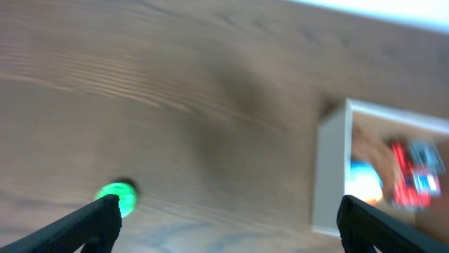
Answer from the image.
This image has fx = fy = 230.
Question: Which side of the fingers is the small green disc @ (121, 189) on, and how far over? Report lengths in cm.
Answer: 15.8 centimetres to the left

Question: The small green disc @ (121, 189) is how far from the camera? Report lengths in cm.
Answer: 34.1 centimetres

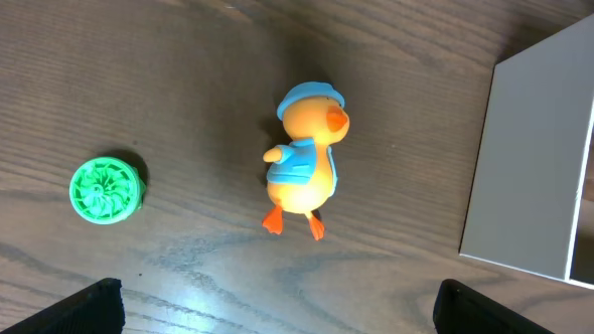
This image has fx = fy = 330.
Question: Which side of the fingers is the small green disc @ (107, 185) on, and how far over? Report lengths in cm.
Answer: 12.8 centimetres to the left

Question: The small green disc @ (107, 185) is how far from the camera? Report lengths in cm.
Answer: 25.0 centimetres

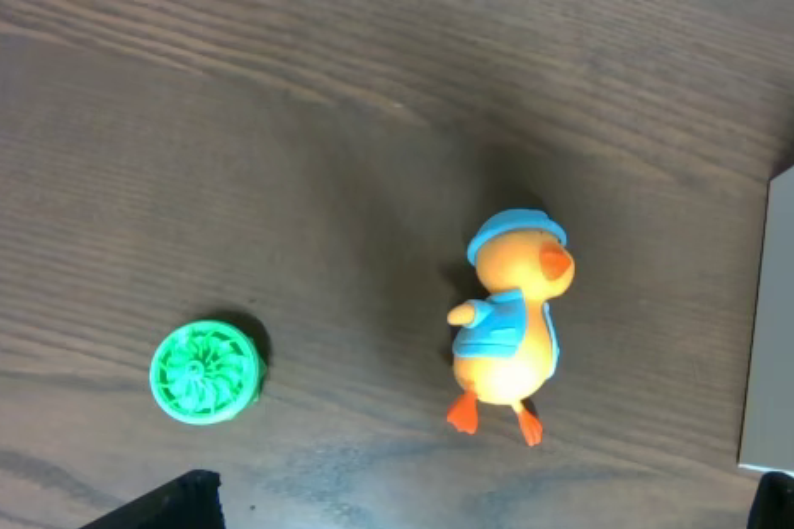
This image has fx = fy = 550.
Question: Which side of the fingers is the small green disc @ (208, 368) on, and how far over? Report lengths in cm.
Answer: 13.5 centimetres to the left

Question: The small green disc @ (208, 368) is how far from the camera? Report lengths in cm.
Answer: 27.5 centimetres

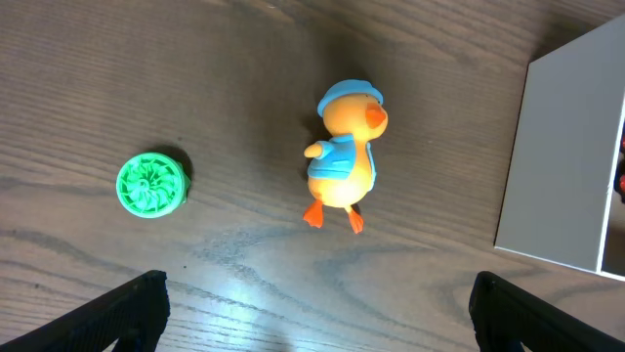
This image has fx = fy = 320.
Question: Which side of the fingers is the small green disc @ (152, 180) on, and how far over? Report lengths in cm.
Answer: 12.8 centimetres to the left

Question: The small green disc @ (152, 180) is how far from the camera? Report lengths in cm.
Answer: 25.0 centimetres

